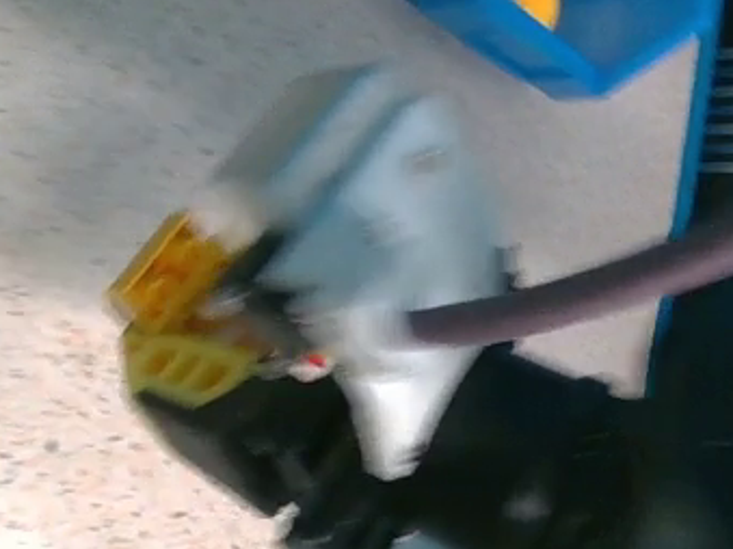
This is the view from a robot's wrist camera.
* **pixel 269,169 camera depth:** 16cm
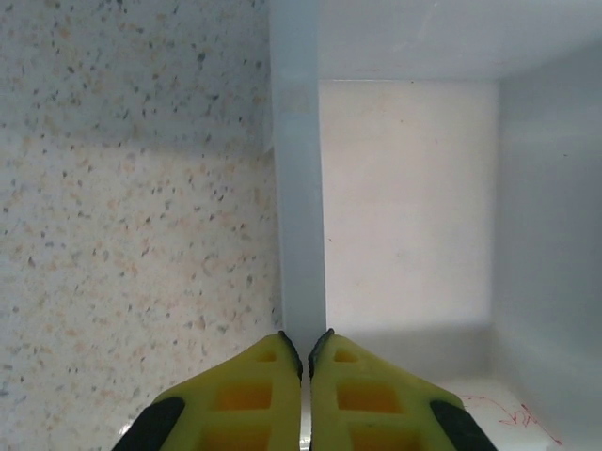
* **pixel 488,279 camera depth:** 18cm
